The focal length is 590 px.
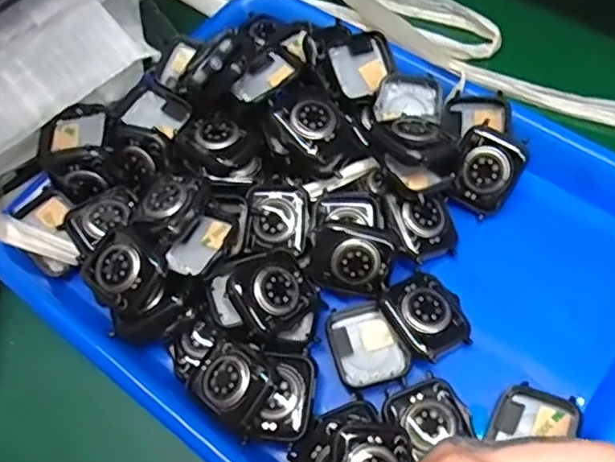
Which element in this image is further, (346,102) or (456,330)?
(346,102)

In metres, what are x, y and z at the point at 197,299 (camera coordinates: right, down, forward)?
(-0.058, 0.037, 0.316)

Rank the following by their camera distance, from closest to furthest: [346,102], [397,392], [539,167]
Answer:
1. [397,392]
2. [539,167]
3. [346,102]

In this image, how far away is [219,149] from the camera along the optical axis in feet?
1.107

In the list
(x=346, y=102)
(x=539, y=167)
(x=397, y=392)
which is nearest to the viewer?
(x=397, y=392)

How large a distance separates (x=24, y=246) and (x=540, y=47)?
1.229 metres

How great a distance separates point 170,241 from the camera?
31.7 cm

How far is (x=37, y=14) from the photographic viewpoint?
0.310 metres

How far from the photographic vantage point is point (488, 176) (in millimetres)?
320

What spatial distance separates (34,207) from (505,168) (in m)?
0.265

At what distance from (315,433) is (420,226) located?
120 mm

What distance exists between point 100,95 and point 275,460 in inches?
9.00

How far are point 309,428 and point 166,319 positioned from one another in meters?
0.093

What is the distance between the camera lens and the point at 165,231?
0.315 m

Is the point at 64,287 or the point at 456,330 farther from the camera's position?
the point at 64,287

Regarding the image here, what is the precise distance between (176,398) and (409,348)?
0.120m

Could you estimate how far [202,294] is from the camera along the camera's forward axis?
12.43 inches

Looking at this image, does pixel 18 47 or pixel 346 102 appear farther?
pixel 346 102

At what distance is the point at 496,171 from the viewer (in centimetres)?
31.9

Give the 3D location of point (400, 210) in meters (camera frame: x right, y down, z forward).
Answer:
(0.051, -0.010, 0.317)

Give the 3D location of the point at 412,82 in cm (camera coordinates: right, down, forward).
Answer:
(6.1, -8.5, 34.6)

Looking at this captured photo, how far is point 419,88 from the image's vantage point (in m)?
0.347

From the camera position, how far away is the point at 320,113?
1.091 feet
